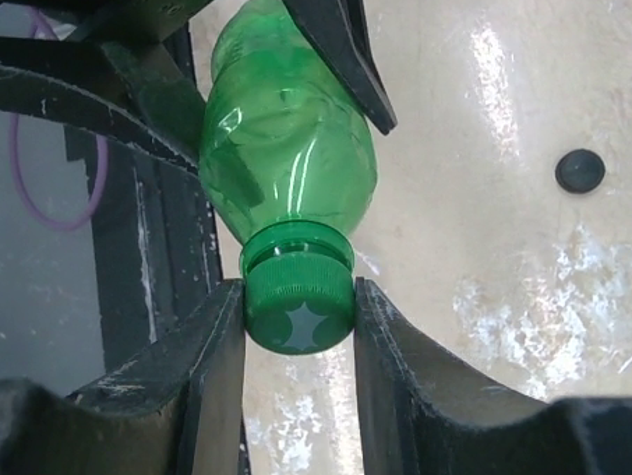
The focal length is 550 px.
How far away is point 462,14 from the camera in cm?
41.4

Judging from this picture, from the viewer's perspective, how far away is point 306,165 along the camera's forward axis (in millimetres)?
159

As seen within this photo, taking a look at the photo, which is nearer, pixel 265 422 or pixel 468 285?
pixel 468 285

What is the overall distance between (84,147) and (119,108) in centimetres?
33.4

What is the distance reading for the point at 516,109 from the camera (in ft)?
1.307

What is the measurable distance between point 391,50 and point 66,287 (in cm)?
33.4

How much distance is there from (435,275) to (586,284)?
101mm

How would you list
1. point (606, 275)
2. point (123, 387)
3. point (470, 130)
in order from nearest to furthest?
point (123, 387) < point (606, 275) < point (470, 130)

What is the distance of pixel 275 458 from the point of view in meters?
0.418

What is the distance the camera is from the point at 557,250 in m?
0.384

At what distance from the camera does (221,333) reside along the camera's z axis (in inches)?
4.29

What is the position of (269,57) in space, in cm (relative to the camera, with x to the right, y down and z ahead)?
(-1.6, -6.2, 18.7)

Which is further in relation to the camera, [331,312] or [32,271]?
[32,271]

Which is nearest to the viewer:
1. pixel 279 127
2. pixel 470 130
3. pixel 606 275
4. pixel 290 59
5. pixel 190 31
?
pixel 279 127

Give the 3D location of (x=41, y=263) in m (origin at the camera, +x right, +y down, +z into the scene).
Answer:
(-0.241, 0.023, 0.476)

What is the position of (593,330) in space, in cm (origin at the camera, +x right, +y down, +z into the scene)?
(18.8, 6.3, 37.4)

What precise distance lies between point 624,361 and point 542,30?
240 mm

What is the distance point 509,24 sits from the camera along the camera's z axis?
0.405m

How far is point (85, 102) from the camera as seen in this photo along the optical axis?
169 mm

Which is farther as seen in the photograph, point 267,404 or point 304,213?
point 267,404

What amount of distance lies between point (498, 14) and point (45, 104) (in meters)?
0.352

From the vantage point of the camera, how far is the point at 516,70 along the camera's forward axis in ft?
1.315

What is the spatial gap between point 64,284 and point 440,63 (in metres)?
0.359
